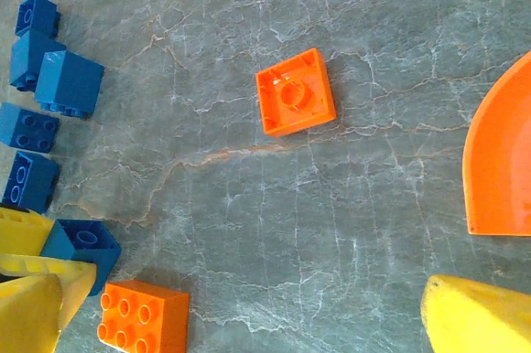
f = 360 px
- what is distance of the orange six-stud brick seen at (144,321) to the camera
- 17.7 cm
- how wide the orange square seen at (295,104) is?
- 3.3 cm
